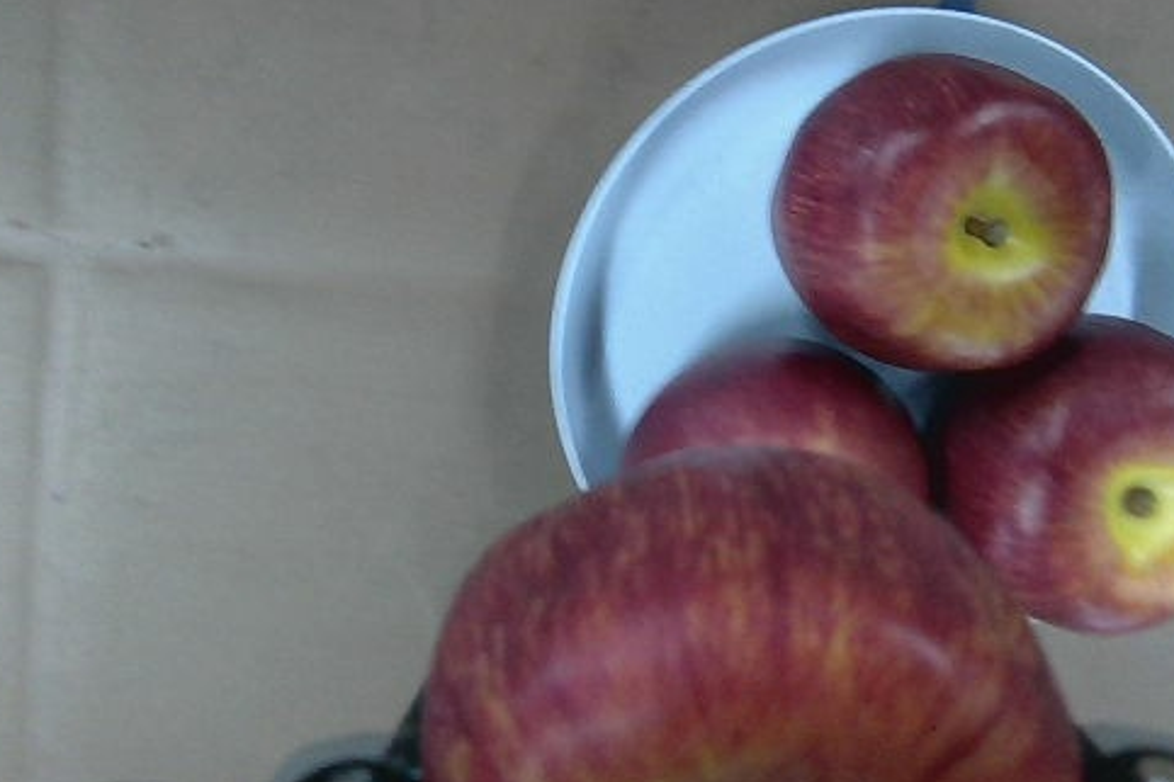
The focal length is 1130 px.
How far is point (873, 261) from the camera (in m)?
0.250
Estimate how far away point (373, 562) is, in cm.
32.8
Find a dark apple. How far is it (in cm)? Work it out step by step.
Position in the image: (941, 210)
Endpoints: (790, 153), (1097, 276)
Apparent span = √((1097 − 790)² + (276 − 153)²) = 331 px
Physical span ≈ 7.4 cm
Depth = focal length × physical span / apparent span = 1130 × 7.4 / 331 = 25.3 cm
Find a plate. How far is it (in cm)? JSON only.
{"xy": [669, 270], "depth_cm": 30.9}
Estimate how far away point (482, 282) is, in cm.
31.5
